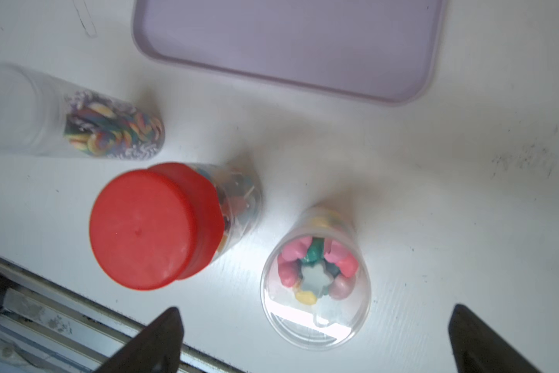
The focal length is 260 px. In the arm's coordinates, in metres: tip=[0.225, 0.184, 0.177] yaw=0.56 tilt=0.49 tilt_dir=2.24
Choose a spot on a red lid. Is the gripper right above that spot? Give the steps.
Red lid: pixel (157, 219)
Going straight down, the gripper lands at: (317, 261)
Offset right in the image ≈ -0.092 m
Offset up in the image ≈ 0.027 m
Image right, in the arm's axes = (cos(yaw), sin(yaw)) = (cos(0.56), sin(0.56)) = (0.847, 0.531)
Image up, in the arm's axes = (-sin(yaw), cos(yaw)) = (-0.531, 0.847)
Move = offset right × image right + offset up × image up = -0.092 × (0.847, 0.531) + 0.027 × (-0.531, 0.847) = (-0.092, -0.026) m
Target = tip + move = (0.225, 0.184) + (-0.092, -0.026) = (0.133, 0.158) m
Distance to move = √((-0.092)² + (-0.026)²) = 0.096 m
Lined up (within 0.02 m)? 0.096 ≥ 0.02, so no
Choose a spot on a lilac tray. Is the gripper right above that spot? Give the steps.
Lilac tray: pixel (325, 18)
Going straight down, the gripper lands at: (317, 261)
Offset right in the image ≈ 0.003 m
Offset up in the image ≈ 0.203 m
Image right, in the arm's axes = (cos(yaw), sin(yaw)) = (cos(0.56), sin(0.56)) = (0.847, 0.531)
Image up, in the arm's axes = (-sin(yaw), cos(yaw)) = (-0.531, 0.847)
Move = offset right × image right + offset up × image up = 0.003 × (0.847, 0.531) + 0.203 × (-0.531, 0.847) = (-0.105, 0.174) m
Target = tip + move = (0.225, 0.184) + (-0.105, 0.174) = (0.120, 0.358) m
Distance to move = √((-0.105)² + 0.174²) = 0.203 m
Lined up (within 0.02 m)? 0.203 ≥ 0.02, so no
